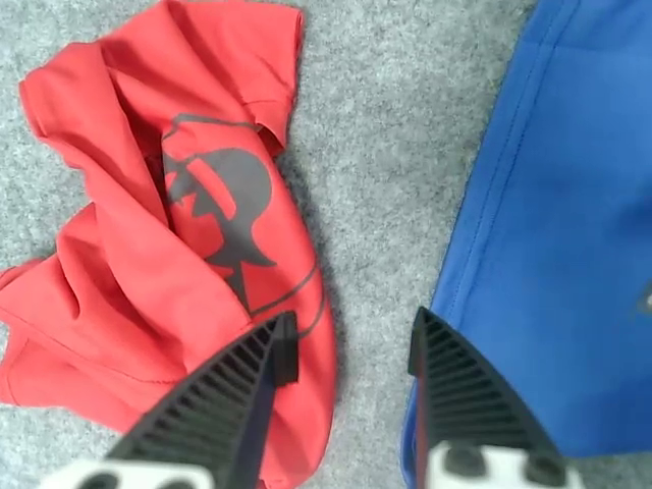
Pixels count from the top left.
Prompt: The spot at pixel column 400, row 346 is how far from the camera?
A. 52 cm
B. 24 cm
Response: B

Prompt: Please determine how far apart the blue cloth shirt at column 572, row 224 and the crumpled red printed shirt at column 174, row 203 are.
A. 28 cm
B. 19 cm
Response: B

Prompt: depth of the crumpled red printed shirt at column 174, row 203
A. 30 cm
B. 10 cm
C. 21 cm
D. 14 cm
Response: C

